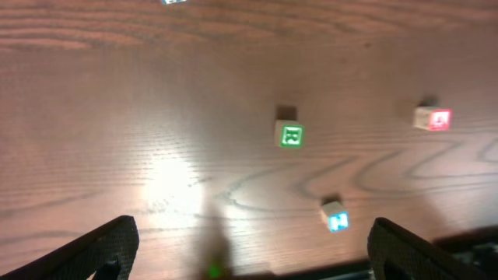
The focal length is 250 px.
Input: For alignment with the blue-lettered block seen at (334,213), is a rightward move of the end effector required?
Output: Yep
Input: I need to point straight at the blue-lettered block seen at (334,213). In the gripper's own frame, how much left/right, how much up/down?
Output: Right 5.0 in, down 7.7 in
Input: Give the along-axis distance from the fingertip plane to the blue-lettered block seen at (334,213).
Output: 8.8 in
